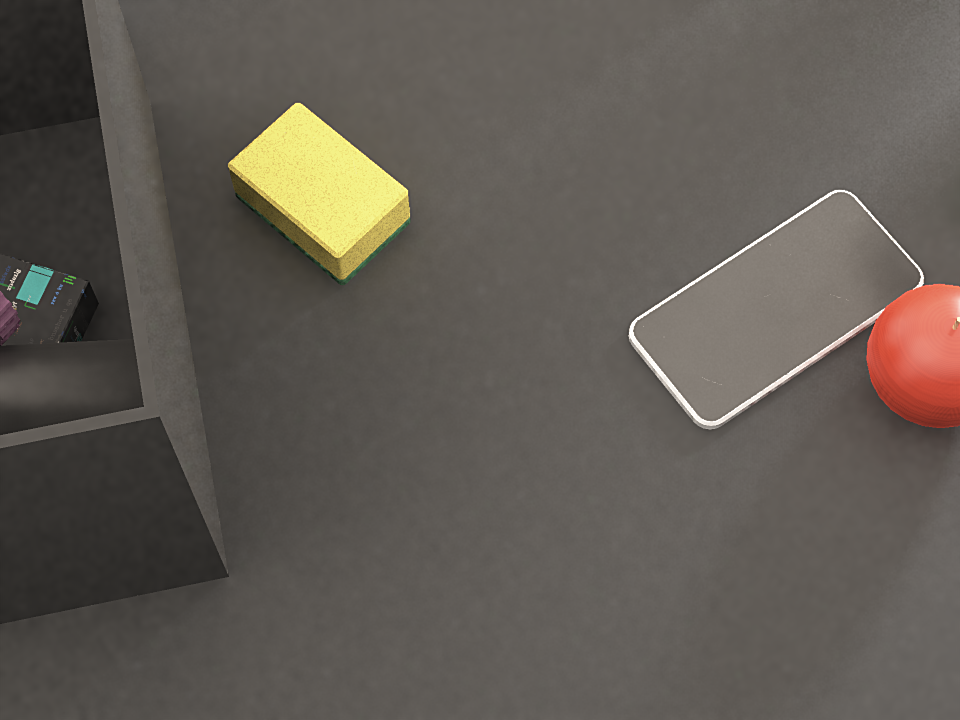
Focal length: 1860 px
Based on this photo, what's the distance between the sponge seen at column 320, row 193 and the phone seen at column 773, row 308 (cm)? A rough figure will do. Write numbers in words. twenty-six centimetres
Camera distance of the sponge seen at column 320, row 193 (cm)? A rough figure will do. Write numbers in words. one hundred three centimetres
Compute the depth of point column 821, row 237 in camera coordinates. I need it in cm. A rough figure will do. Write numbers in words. one hundred five centimetres
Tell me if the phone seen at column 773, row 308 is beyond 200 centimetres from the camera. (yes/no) no
